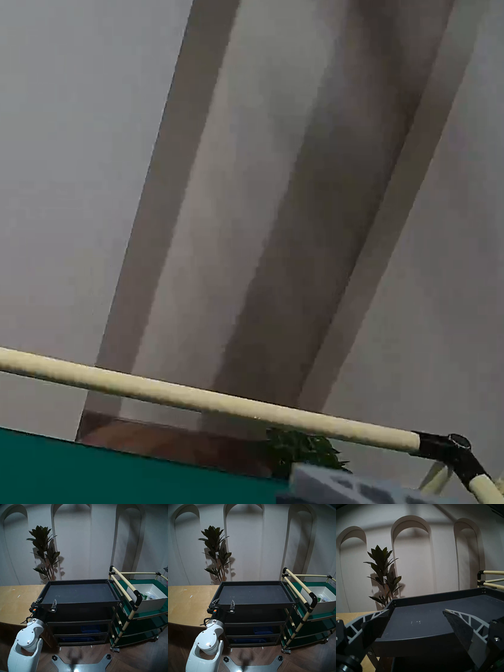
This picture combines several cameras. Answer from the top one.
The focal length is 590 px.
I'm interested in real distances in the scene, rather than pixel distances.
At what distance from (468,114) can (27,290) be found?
4.594 ft

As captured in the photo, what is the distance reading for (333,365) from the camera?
2.096 meters

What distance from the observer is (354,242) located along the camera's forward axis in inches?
83.03

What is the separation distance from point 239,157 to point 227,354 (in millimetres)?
707

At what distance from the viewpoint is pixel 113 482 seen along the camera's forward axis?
25.57 inches

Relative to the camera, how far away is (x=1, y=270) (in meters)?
1.621

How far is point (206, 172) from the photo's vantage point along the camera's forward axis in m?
1.899

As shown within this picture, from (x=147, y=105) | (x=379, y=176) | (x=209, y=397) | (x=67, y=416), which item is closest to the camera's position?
(x=209, y=397)

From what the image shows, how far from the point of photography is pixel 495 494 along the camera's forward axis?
70.0cm

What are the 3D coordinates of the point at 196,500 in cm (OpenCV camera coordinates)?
(-5.5, 29.2, 67.2)

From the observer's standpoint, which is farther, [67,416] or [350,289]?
[350,289]

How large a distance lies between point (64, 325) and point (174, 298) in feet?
1.387

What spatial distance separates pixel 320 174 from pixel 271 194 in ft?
0.557

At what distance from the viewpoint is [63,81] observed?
1506 millimetres

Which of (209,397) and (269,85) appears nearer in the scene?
(209,397)

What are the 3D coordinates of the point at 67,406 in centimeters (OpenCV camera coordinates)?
(-59.0, 51.4, 184.5)

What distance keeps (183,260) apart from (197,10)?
773mm

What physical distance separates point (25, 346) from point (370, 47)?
141.4 centimetres

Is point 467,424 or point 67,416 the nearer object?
point 67,416

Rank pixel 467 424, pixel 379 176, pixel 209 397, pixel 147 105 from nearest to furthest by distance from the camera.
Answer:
1. pixel 209 397
2. pixel 147 105
3. pixel 379 176
4. pixel 467 424

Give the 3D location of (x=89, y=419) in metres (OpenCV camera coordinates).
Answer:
(-0.549, 0.589, 1.976)

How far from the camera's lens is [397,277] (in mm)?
1968

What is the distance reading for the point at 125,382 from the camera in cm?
65.2
